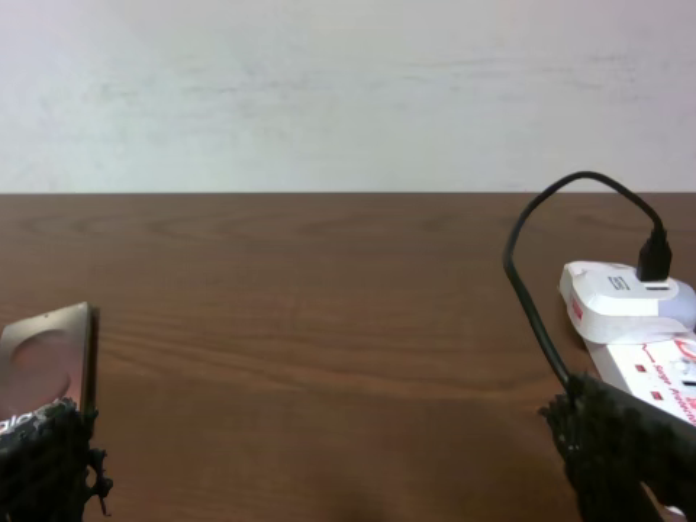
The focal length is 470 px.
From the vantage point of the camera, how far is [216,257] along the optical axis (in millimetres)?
492

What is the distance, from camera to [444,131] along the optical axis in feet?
1.87

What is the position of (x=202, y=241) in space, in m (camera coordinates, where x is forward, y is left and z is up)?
(0.526, 0.167, 0.022)

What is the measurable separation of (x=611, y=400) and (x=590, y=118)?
54.7 cm

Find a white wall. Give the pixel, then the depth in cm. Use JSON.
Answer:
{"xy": [280, 87], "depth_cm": 56.2}

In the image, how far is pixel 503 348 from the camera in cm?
35.9

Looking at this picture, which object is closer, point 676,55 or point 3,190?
point 676,55

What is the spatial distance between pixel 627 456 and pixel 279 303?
35.7 centimetres

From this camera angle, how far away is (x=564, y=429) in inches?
3.69

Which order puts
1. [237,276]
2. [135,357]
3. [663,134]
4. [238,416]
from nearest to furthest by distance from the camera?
[238,416] → [135,357] → [237,276] → [663,134]

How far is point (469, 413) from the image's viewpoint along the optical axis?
1.010 feet

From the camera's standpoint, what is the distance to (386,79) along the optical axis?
545 millimetres

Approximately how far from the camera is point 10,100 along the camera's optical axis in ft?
2.00

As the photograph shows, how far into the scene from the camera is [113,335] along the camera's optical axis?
387mm

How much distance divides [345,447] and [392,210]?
0.34 meters

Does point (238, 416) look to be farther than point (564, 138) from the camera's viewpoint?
No

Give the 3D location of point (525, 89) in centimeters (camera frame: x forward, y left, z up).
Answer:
(53.7, -19.5, 19.1)

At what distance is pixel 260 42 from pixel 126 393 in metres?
0.41
